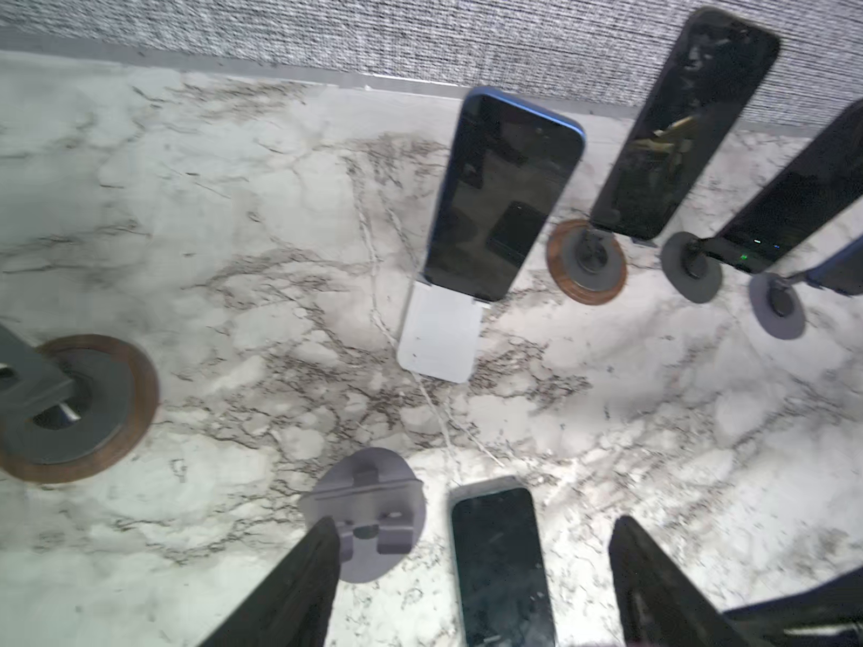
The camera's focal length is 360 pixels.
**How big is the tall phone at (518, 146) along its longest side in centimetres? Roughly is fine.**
14 centimeters

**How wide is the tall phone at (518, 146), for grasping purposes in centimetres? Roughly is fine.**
7 centimeters

